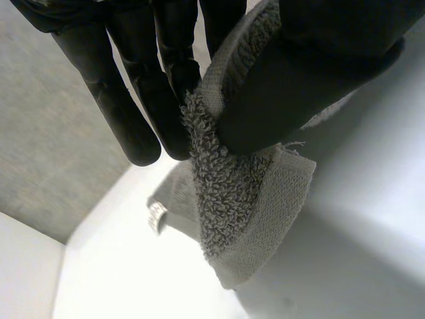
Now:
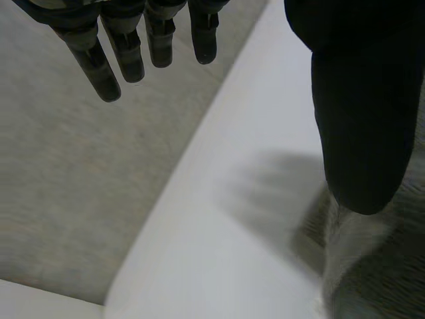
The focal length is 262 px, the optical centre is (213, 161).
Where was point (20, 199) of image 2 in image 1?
[15, 143]
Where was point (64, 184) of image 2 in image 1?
[53, 139]
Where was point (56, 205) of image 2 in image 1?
[43, 155]
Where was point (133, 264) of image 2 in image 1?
[97, 214]
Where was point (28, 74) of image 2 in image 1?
[42, 45]
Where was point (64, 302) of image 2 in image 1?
[34, 233]
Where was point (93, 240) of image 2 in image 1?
[68, 190]
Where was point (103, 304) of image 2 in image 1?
[65, 243]
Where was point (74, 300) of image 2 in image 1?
[42, 234]
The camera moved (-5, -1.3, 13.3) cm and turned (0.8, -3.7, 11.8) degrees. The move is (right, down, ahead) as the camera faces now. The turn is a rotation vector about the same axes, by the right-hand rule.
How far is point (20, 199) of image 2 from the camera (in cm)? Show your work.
In image 1: (15, 143)
Lens distortion: small
With the camera's turn undone = (15, 143) rotated by (-0.8, 3.7, -11.8) degrees = (41, 185)
Parallax in x = 41 - 20 = 21 px
Pixels from centre = 41 - 213 = -172 px
Depth = (focal length * move right - pixels from centre * move ahead) / parallax = (262 * (-5) - (-172) * 13.3) / 21 = (-1310 - (-2287.6)) / 21 = 977.6 / 21 = 46.6 cm
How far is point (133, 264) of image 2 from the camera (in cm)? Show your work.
In image 1: (97, 214)
Lens distortion: small
With the camera's turn undone = (97, 214) rotated by (-0.8, 3.7, -11.8) degrees = (129, 237)
Parallax in y = 237 - 264 = -27 px
Pixels from centre = 237 - 161 = 76 px
Depth = (focal length * move down - pixels from centre * move ahead) / parallax = (262 * (-1.3) - 76 * 13.3) / (-27) = (-340.6 - 1010.8) / (-27) = -1351.4 / (-27) = 50.1 cm
